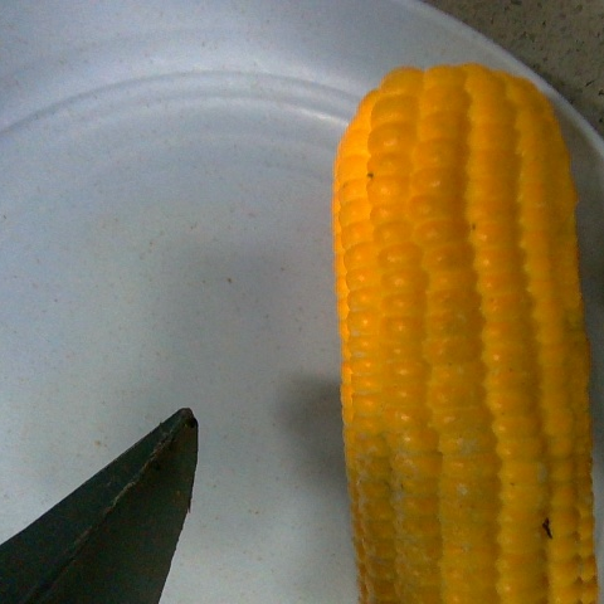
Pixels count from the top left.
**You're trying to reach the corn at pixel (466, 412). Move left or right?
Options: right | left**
right

